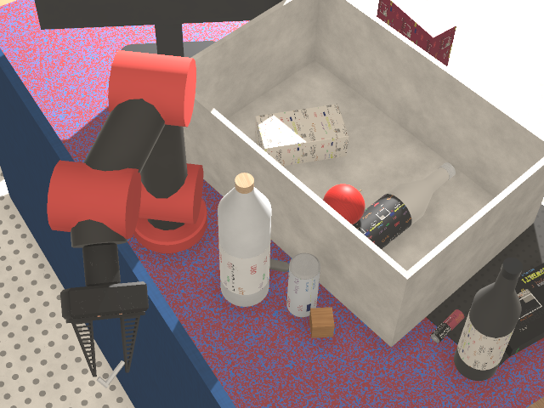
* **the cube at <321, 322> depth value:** 1.73 m
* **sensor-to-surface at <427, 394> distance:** 1.69 m
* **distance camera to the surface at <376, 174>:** 1.97 m
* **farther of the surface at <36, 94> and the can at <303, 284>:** The surface at <36, 94>
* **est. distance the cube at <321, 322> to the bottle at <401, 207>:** 0.27 m
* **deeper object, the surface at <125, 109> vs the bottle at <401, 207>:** The bottle at <401, 207>
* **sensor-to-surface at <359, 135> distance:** 2.03 m
